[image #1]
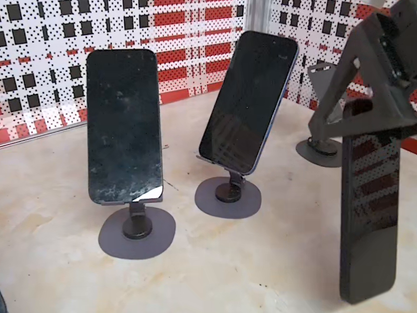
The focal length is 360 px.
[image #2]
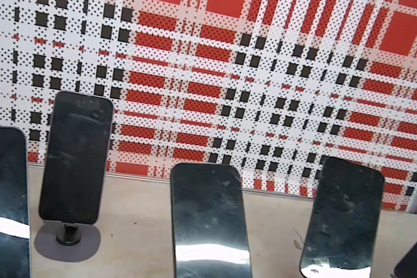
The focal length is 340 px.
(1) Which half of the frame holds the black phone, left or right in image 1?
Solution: Left.
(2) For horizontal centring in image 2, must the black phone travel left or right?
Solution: Right.
